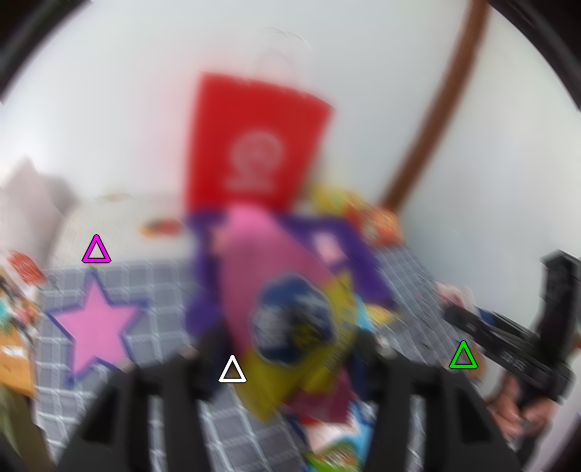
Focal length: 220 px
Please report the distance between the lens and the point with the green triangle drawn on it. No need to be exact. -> 15 inches
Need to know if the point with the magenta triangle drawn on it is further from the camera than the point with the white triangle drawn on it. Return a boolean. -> true
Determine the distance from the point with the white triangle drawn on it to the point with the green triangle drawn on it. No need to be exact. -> 23 inches
